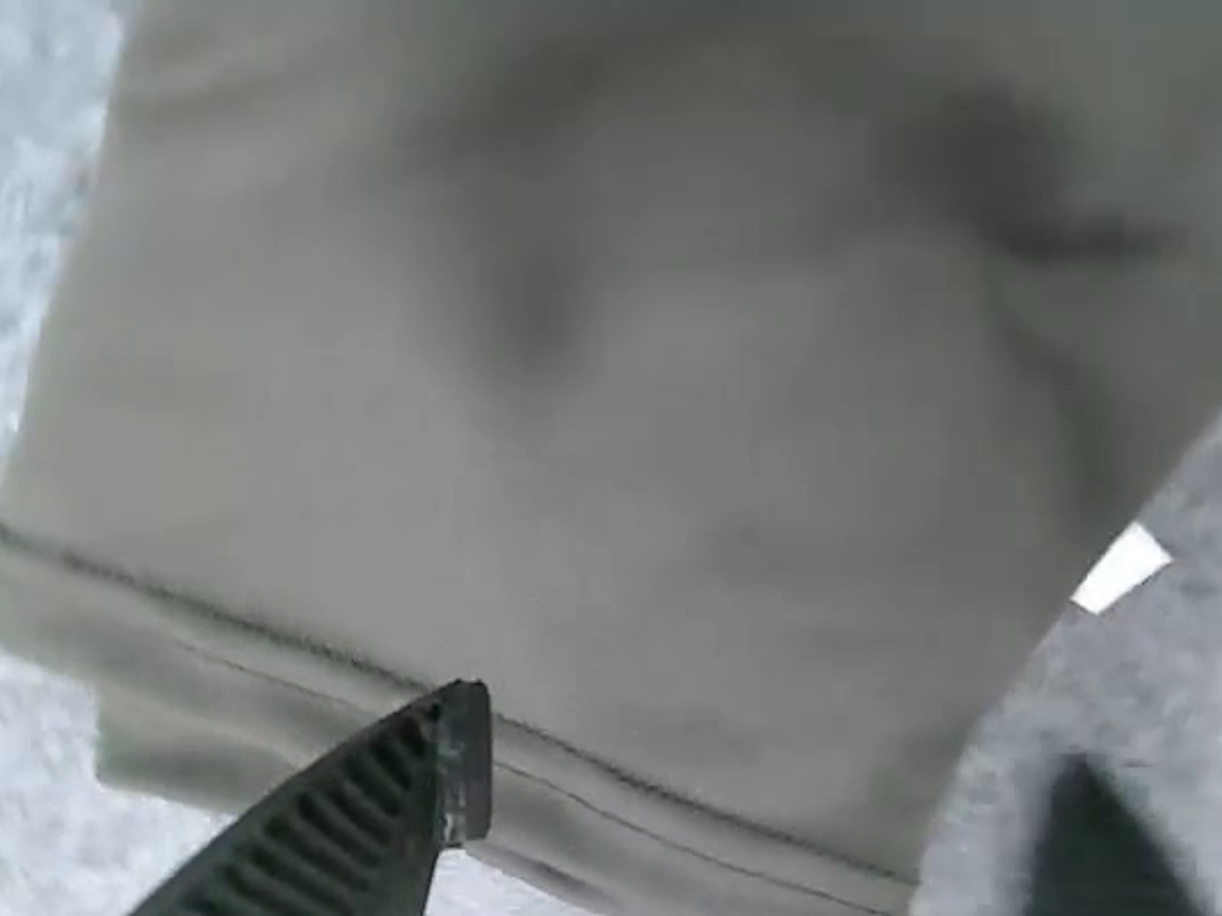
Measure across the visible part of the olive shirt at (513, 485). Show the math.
True span ~ 20.3 cm
Edges: (1, 485), (1159, 485)
Apparent span = 1159 - 1 = 1158 px
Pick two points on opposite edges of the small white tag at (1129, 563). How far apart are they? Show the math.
True span ~ 1.7 cm
Edges: (1084, 610), (1156, 537)
Apparent span = sqrt((1156 - 1084)**2 + (610 - 537)**2) = 103 px
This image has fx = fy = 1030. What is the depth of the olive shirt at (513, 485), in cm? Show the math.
Depth = focal length * true span / apparent span = 1030 * 20.3 / 1158 = 18.1 cm
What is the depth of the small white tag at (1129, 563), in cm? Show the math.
Depth = focal length * true span / apparent span = 1030 * 1.7 / 103 = 17.0 cm
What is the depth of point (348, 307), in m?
0.170
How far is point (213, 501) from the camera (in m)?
0.182
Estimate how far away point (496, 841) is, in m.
0.212
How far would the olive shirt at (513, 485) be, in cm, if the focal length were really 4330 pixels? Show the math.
Depth = focal length * true span / apparent span = 4330 * 20.3 / 1158 = 75.9 cm
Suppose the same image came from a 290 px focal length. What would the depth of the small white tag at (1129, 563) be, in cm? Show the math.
Depth = focal length * true span / apparent span = 290 * 1.7 / 103 = 4.8 cm
